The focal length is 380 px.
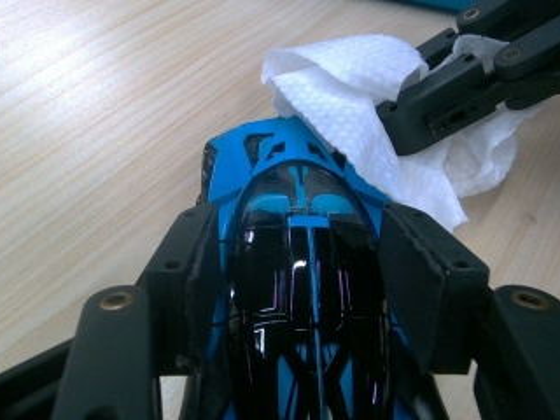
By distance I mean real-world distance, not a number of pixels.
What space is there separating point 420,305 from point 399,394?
3.3cm

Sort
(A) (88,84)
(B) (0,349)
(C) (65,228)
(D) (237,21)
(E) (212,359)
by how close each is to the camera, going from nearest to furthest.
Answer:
(E) (212,359) → (B) (0,349) → (C) (65,228) → (A) (88,84) → (D) (237,21)

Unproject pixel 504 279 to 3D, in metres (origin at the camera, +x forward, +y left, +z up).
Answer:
(0.141, -0.082, -0.025)

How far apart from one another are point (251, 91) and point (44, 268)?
0.117 m

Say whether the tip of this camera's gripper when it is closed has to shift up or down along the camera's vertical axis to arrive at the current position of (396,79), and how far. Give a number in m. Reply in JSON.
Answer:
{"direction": "up", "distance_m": 0.051}

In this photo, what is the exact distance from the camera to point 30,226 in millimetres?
136

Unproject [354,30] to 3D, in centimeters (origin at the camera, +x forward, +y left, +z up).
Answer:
(21.8, -4.2, 10.2)

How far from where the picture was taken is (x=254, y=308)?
0.308 ft

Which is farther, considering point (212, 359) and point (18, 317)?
point (18, 317)

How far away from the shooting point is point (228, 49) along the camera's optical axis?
0.655ft

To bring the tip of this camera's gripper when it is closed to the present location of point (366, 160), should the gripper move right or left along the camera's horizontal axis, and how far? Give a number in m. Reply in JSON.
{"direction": "right", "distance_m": 0.023}

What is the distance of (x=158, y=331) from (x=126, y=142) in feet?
0.380

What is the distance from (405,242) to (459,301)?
0.055 feet

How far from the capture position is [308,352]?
0.292 feet

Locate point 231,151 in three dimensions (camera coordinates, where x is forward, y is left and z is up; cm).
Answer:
(13.1, 1.7, 2.0)

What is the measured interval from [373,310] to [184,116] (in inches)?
4.89

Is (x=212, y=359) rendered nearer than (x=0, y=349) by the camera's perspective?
Yes

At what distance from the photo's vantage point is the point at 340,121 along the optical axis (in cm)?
12.4

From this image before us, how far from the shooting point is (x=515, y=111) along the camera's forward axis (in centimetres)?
13.0

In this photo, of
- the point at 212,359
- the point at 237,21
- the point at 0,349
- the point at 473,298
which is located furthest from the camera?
the point at 237,21

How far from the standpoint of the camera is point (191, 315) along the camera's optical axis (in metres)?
0.070

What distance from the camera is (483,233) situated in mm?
151

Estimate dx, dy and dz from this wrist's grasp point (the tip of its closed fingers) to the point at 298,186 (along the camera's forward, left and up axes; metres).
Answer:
(0.012, -0.001, 0.015)

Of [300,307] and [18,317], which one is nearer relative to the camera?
[300,307]

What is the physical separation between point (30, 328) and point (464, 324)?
0.124 m

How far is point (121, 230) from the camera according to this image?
0.139 meters

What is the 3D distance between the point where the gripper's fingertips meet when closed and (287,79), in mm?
56
